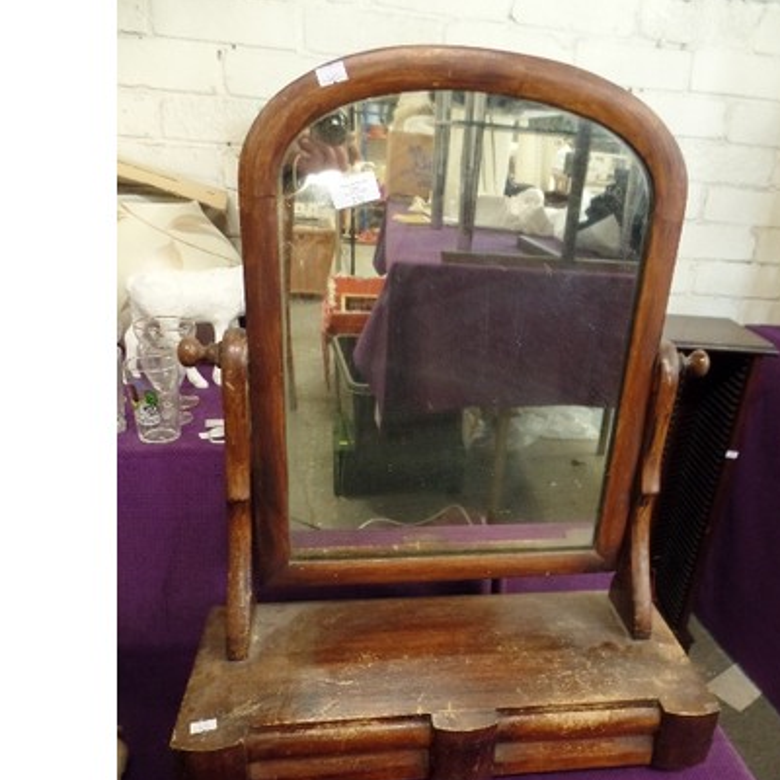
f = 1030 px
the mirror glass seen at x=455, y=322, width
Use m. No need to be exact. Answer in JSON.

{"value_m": 0.34}

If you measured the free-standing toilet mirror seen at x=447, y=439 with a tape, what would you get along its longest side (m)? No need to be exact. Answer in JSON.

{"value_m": 0.73}

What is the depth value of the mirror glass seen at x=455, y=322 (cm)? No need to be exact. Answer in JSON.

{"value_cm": 102}

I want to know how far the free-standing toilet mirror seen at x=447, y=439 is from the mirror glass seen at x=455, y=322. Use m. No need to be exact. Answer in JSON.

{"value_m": 0.13}

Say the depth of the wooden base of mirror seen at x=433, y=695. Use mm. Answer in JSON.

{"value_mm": 1010}

